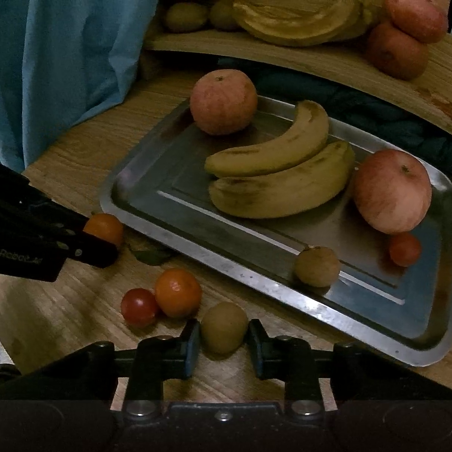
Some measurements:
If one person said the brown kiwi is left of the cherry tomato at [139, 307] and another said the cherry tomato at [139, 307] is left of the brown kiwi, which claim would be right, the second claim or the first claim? the second claim
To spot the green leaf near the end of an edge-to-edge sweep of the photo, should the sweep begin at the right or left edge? right
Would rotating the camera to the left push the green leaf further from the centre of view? no
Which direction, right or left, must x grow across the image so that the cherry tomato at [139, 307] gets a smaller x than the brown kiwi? right
